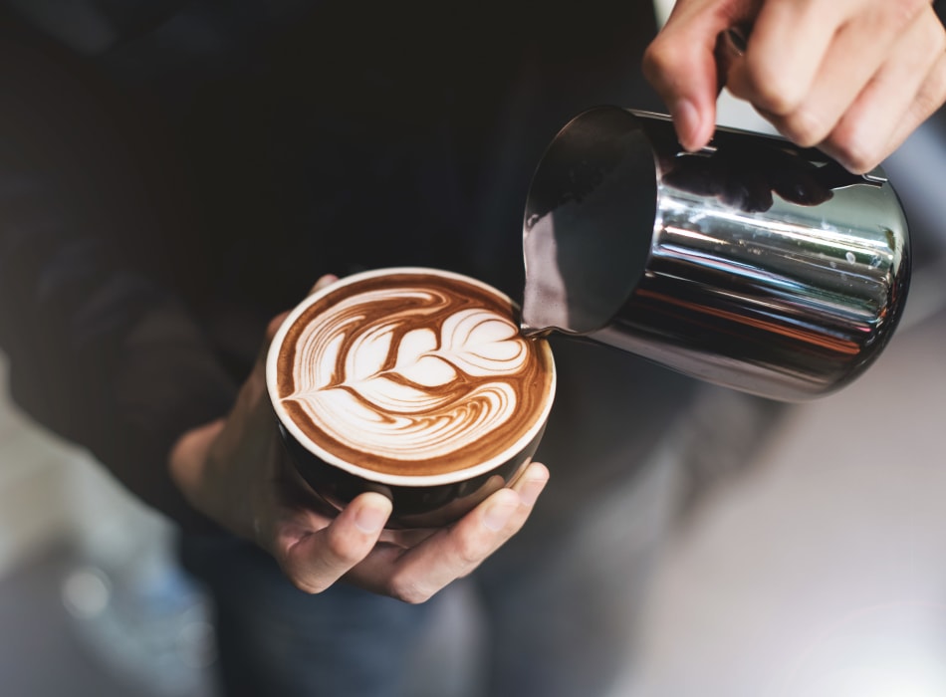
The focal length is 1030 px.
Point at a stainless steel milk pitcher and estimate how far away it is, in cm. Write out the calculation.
Location: (713, 253)
Opposite edges: (528, 208), (904, 301)
Apparent size = √((904 − 528)² + (301 − 208)²) = 387 px
True size ≈ 12.3 cm
Depth = focal length × true size / apparent size = 1030 × 12.3 / 387 = 32.7 cm
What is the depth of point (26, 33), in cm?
46.5
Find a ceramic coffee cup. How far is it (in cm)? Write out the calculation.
Location: (409, 392)
Opposite edges: (266, 370), (549, 410)
Apparent size = √((549 − 266)² + (410 − 370)²) = 286 px
True size ≈ 9.9 cm
Depth = focal length × true size / apparent size = 1030 × 9.9 / 286 = 35.7 cm
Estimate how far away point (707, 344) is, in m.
0.33
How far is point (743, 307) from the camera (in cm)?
32.1
